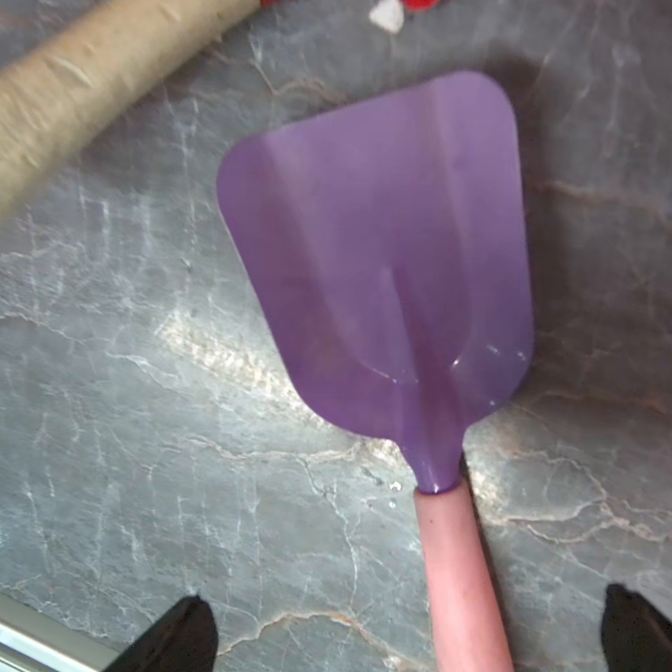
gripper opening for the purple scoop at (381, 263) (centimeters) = 7.1
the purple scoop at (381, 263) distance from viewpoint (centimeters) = 12.5
